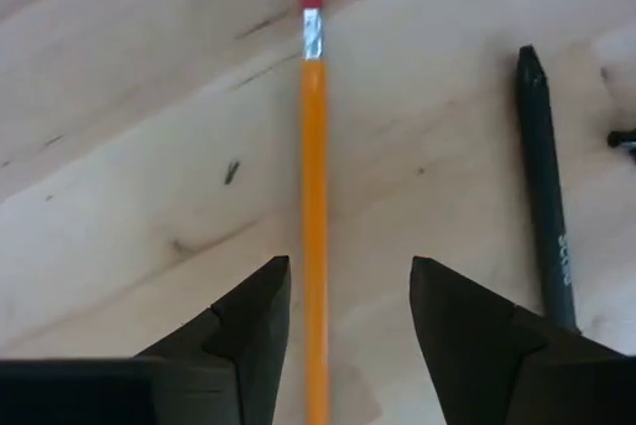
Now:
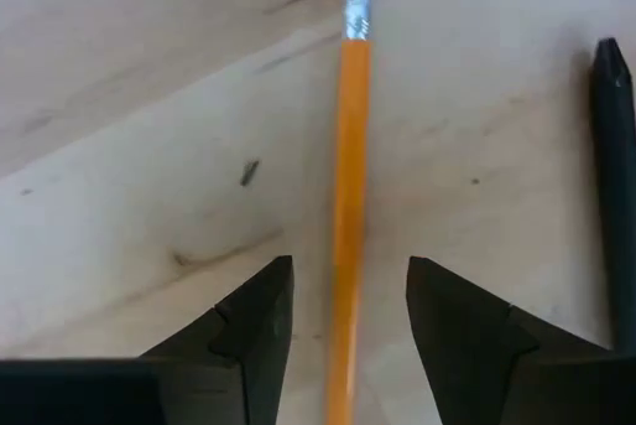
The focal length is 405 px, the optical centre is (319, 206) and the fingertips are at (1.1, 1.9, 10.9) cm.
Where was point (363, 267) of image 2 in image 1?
[329, 245]
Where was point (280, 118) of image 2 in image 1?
[253, 126]
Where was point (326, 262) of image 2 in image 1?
[299, 243]
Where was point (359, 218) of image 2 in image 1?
[325, 206]
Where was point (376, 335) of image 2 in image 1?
[344, 300]
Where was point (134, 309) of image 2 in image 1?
[144, 288]
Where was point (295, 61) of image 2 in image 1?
[263, 78]
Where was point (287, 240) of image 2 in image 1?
[267, 225]
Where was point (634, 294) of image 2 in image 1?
[555, 257]
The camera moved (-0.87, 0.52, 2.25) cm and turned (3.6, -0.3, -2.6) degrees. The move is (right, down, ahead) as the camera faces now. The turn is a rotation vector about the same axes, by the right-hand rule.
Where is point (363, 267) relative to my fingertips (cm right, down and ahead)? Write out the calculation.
In image 1: (329, 245)
Lens distortion: small
With the camera's turn undone = (329, 245) rotated by (-3.6, 0.3, 2.6) degrees = (329, 271)
Parallax in x = 329 - 363 = -34 px
Pixels from centre = 329 - 319 = 10 px
Depth = (focal length * move right - pixels from centre * move ahead) / parallax = (405 * (-0.87) - 10 * 2.25) / (-34) = (-352.35 - 22.5) / (-34) = -374.85 / (-34) = 11.0 cm
Right of the camera = (x - centre x) * depth / focal length = (363 - 319) * 11.0 / 405 = 1.2 cm
Down from the camera = (y - centre y) * depth / focal length = (267 - 206) * 11.0 / 405 = 1.7 cm
From the fingertips = (right, down, depth) - fingertips = (1.2, 1.7, 11.0) - (1.1, 1.9, 10.9) = (0.1, -0.2, 0.1) cm
Is that point where the fingertips would close? yes
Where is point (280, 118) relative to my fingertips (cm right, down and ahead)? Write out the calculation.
In image 1: (253, 126)
Lens distortion: small
With the camera's turn undone = (253, 126) rotated by (-3.6, 0.3, 2.6) degrees = (259, 149)
Parallax in y = 149 - 118 = 31 px
Pixels from centre = 149 - 206 = -57 px
Depth = (focal length * move down - pixels from centre * move ahead) / parallax = (405 * 0.52 - (-57) * 2.25) / 31 = (210.6 - (-128.25)) / 31 = 338.85 / 31 = 10.9 cm
Right of the camera = (x - centre x) * depth / focal length = (280 - 319) * 10.9 / 405 = -1.0 cm
Down from the camera = (y - centre y) * depth / focal length = (118 - 206) * 10.9 / 405 = -2.4 cm
From the fingertips = (right, down, depth) - fingertips = (-1.0, -2.4, 10.9) - (1.1, 1.9, 10.9) = (-2.1, -4.3, 0.0) cm
Is that point where the fingertips would close? no
